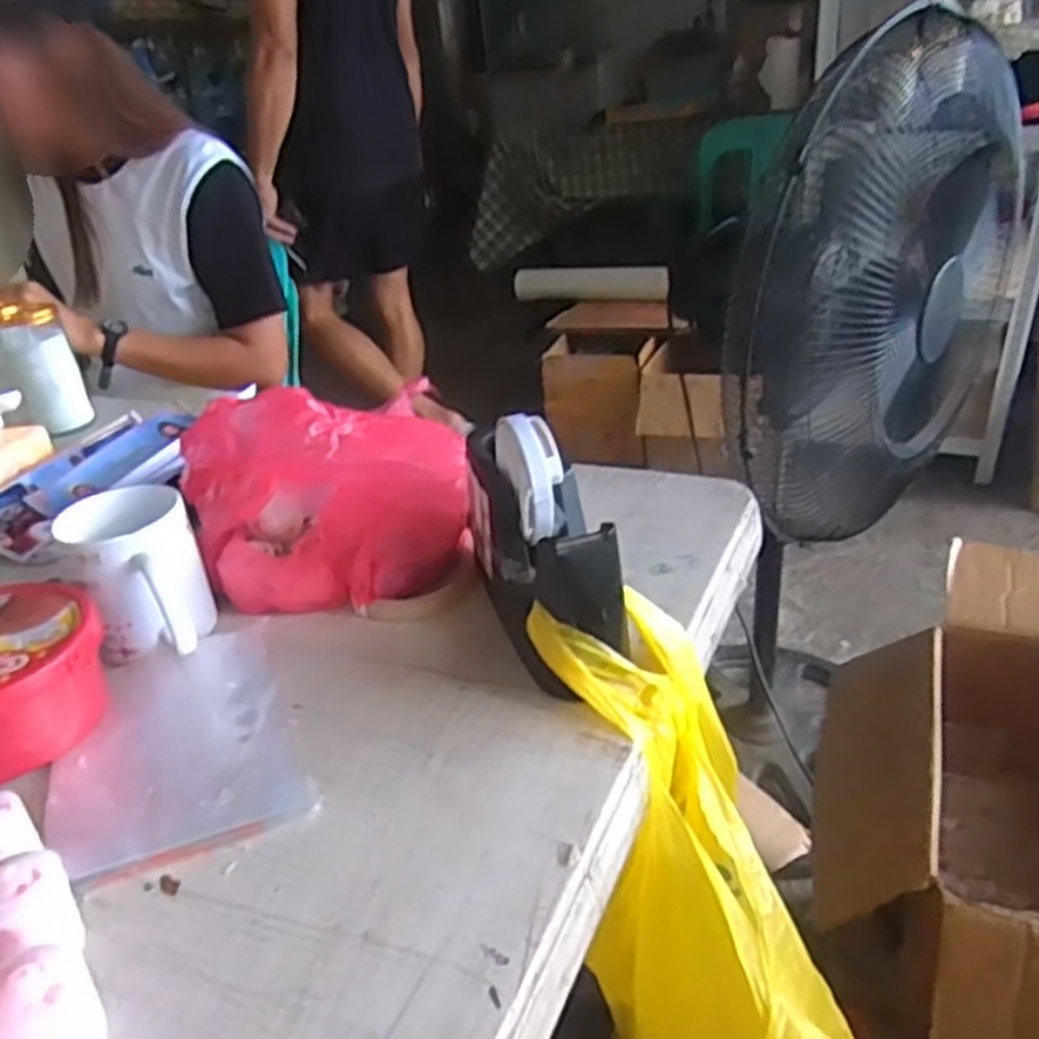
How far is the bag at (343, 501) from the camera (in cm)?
67.1
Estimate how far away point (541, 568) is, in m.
0.513
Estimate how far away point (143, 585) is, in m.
0.540
